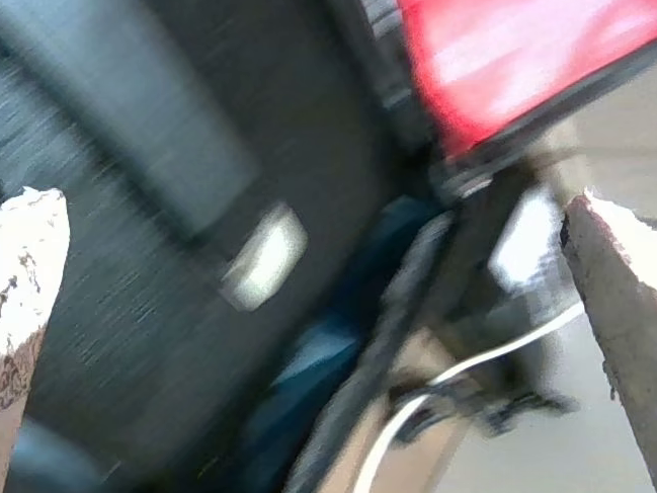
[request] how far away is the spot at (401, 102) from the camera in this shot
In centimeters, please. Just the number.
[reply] 25.7
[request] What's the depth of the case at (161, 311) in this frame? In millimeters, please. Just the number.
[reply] 196
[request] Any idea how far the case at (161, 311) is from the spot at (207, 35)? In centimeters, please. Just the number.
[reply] 8.3
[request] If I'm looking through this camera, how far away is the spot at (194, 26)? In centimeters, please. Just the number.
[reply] 18.5
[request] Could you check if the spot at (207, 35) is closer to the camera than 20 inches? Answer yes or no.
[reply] yes
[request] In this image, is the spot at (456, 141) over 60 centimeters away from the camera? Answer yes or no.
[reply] no
